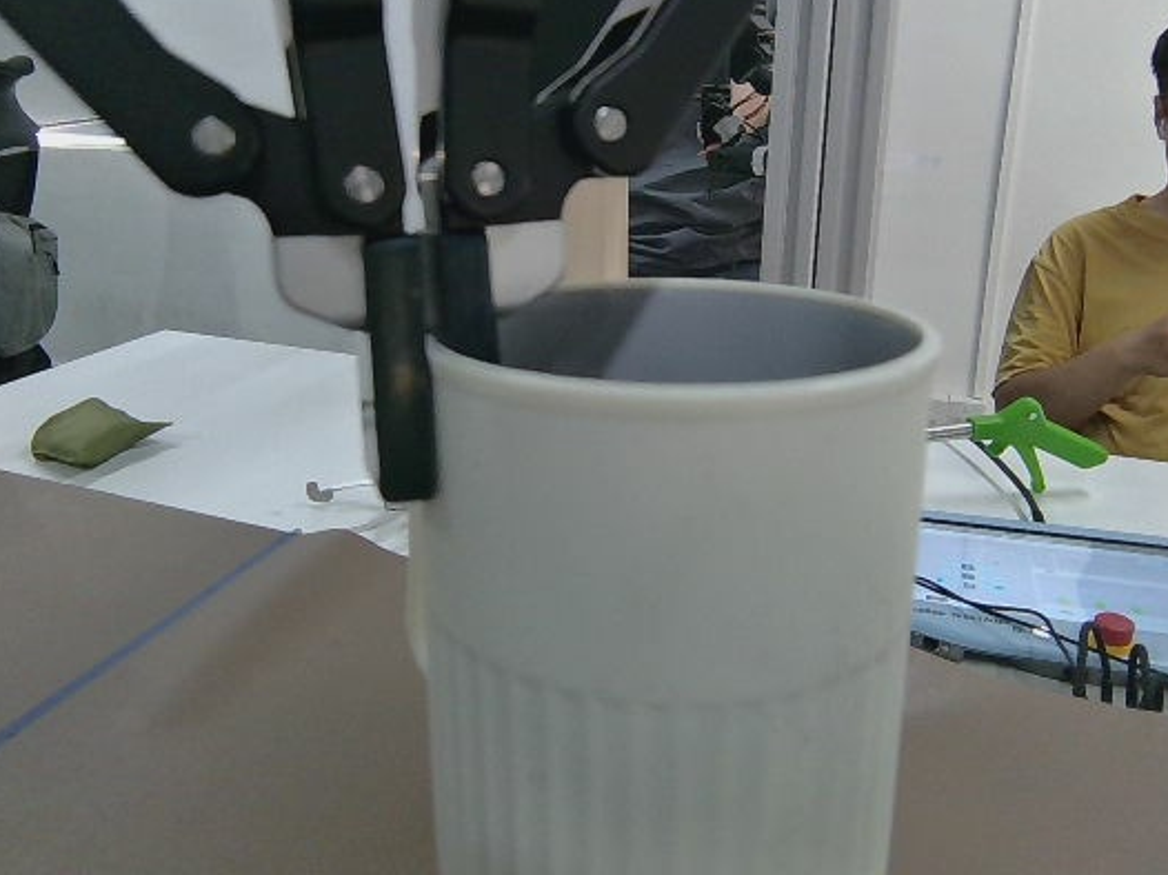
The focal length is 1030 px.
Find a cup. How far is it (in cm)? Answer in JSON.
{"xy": [669, 567], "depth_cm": 12.9}
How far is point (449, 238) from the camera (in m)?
0.147
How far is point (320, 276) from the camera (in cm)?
14.3
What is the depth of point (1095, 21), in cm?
217.6
